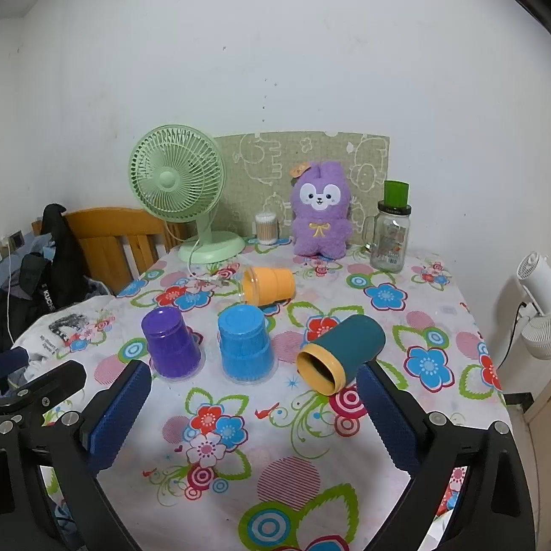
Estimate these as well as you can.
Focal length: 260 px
1. Size comparison in the real world: which is bigger, the orange cup at (270, 285) or the purple plush?
purple plush
2. If a person carried the green fan to the teal cup at (342, 354), would they be moving it farther from the camera or closer to the camera?
closer
3. Could you check if the teal cup at (342, 354) is to the left or right of the green fan in this image?
right
4. Versus the teal cup at (342, 354), is the orange cup at (270, 285) closer or farther in camera depth?
farther
